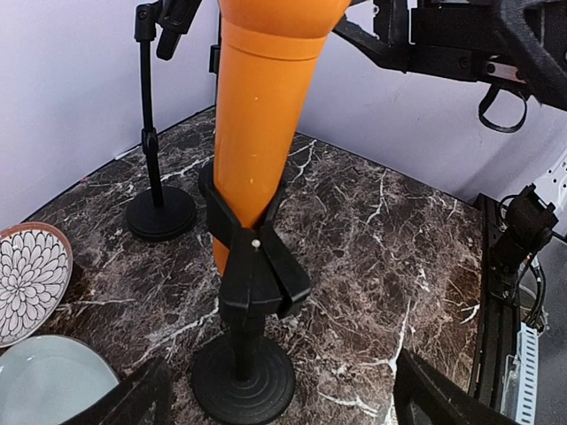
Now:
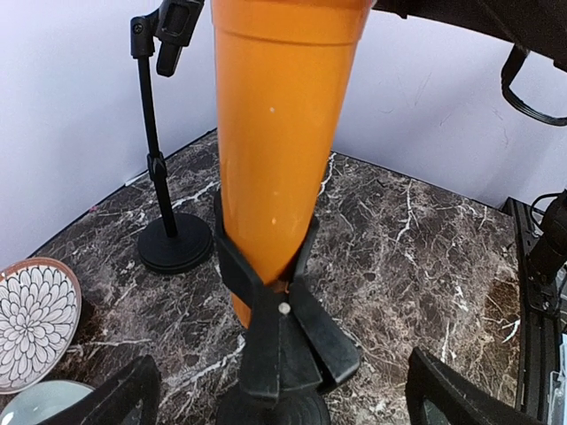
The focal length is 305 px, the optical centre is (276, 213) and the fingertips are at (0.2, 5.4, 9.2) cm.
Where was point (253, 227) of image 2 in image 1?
[236, 183]
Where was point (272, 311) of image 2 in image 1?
[246, 244]
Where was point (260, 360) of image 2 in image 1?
[235, 279]
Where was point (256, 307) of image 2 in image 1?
[234, 241]
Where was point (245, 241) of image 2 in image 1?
[229, 193]
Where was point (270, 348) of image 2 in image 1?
[243, 271]
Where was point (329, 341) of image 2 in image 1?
[288, 269]
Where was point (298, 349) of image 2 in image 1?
[264, 273]
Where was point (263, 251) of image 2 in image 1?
[242, 201]
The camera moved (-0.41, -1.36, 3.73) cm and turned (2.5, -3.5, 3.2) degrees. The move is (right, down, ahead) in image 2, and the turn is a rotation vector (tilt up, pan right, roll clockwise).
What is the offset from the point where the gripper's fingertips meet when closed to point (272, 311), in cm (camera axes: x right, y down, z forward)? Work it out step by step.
In image 1: (246, 244)
Lens distortion: too large to triangulate
Estimated depth: about 9.7 cm
Right of the camera = (x - centre x) * depth / focal length = (272 - 276) * 9.7 / 305 = -0.1 cm
Down from the camera = (y - centre y) * depth / focal length = (311 - 213) * 9.7 / 305 = 3.1 cm
Offset = (right, down, depth) - fingertips = (-0.1, 3.1, 9.7) - (0.2, 5.4, 9.2) = (-0.3, -2.3, 0.5) cm
Would the fingertips close on that exact spot? no
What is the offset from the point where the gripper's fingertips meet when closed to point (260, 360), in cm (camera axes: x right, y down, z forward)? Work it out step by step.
In image 1: (235, 279)
Lens distortion: too large to triangulate
Estimated depth: about 8.6 cm
Right of the camera: about -0.5 cm
Down from the camera: about 4.5 cm
Offset = (right, down, depth) - fingertips = (-0.5, 4.5, 8.6) - (0.2, 5.4, 9.2) = (-0.7, -0.9, -0.6) cm
Would the fingertips close on that exact spot? maybe
